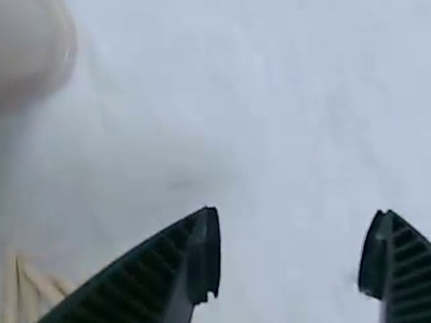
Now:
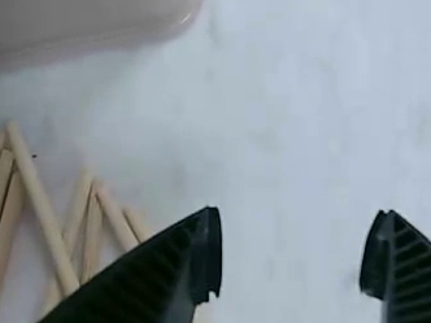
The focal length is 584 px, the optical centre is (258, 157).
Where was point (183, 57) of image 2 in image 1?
[74, 108]
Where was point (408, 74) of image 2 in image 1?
[310, 69]
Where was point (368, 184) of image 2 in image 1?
[293, 196]
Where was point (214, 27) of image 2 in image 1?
[98, 68]
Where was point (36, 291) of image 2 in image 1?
out of view
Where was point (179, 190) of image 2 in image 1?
[105, 246]
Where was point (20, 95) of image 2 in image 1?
out of view
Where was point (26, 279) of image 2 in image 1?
out of view
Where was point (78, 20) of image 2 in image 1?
out of view
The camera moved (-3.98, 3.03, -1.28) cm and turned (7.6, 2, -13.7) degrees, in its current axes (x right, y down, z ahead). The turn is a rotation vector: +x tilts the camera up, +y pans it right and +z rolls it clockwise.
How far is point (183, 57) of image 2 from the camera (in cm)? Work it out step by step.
Same point in image 1: (74, 108)
Lens distortion: small
Without the rotation = (74, 108) rotated by (-7.6, -2, 13.7) degrees = (61, 140)
Disparity in x = 61 - 183 = -122 px
Pixels from centre = 61 - 258 = -197 px
Depth = (focal length · move right - pixels from centre · move ahead) / disparity = (584 · (-3.98) - (-197) · (-1.28)) / (-122) = (-2324.32 - 252.16) / (-122) = -2576.48 / (-122) = 21.1 cm
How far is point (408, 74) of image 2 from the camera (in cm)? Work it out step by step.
Same point in image 1: (310, 69)
Lens distortion: small
Without the rotation = (310, 69) rotated by (-7.6, -2, 13.7) degrees = (299, 159)
Disparity in x = 299 - 408 = -109 px
Pixels from centre = 299 - 258 = 41 px
Depth = (focal length · move right - pixels from centre · move ahead) / disparity = (584 · (-3.98) - 41 · (-1.28)) / (-109) = (-2324.32 - (-52.48)) / (-109) = -2271.84 / (-109) = 20.8 cm
